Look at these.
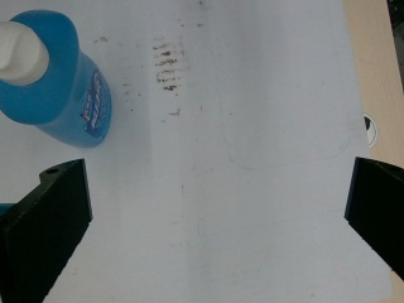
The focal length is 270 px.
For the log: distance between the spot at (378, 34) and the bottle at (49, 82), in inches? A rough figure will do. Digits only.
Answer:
19
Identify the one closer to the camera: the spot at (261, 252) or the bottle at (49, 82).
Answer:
bottle at (49, 82)
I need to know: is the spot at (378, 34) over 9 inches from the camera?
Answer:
yes
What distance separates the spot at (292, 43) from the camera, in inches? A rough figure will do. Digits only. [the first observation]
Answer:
15
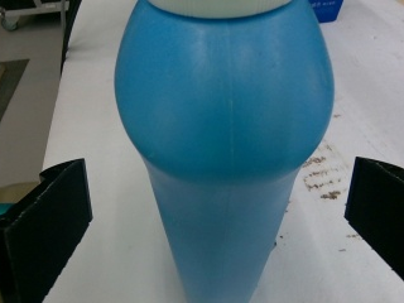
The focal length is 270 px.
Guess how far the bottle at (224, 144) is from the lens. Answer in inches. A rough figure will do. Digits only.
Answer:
2
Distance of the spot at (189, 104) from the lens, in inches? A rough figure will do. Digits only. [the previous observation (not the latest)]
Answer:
14
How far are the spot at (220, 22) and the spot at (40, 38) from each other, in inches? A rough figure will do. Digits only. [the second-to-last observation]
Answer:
10
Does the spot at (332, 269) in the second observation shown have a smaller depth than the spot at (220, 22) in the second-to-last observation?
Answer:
yes
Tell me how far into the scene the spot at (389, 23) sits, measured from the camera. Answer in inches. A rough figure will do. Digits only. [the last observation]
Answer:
15
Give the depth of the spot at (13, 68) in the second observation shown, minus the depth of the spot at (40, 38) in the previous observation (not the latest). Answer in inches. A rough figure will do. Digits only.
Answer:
53
